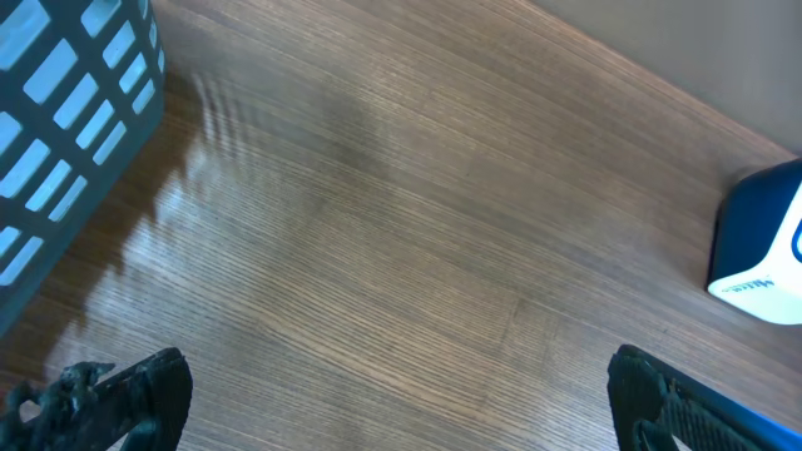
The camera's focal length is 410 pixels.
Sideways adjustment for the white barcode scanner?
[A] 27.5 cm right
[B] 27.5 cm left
[A]

